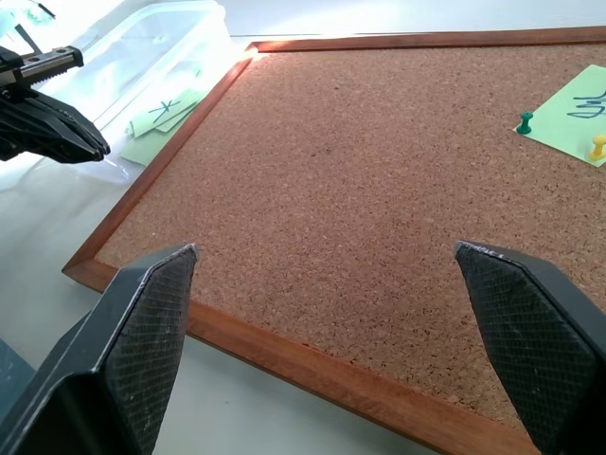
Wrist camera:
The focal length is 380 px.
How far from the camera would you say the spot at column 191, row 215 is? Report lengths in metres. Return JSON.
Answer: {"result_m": 0.271}
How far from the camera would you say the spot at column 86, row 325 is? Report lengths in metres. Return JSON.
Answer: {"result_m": 0.063}
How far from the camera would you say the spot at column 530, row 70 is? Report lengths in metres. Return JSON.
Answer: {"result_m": 0.248}
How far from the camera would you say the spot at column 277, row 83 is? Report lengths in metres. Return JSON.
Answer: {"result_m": 0.340}
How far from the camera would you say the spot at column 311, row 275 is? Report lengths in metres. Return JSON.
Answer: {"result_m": 0.209}
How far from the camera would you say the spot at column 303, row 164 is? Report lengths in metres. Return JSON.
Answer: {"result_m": 0.265}
